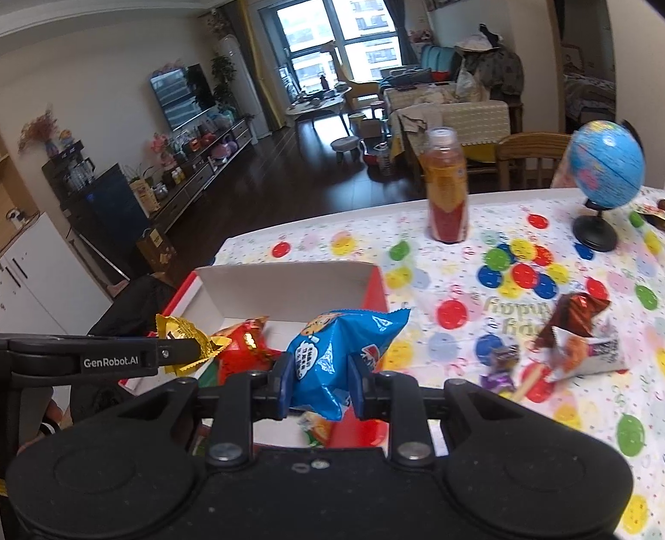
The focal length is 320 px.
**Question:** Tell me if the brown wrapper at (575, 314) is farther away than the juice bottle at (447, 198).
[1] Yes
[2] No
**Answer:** 2

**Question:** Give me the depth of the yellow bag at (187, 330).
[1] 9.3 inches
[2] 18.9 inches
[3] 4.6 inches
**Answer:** 1

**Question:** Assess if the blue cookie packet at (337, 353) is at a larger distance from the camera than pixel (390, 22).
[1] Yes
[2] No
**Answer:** 2

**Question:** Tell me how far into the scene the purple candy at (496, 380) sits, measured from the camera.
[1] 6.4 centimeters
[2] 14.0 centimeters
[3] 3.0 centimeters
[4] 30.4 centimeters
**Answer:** 4

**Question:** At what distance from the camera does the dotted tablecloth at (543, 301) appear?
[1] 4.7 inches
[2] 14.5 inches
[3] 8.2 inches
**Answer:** 2

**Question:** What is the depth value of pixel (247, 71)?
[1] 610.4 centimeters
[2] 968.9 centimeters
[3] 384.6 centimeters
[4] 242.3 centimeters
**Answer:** 3

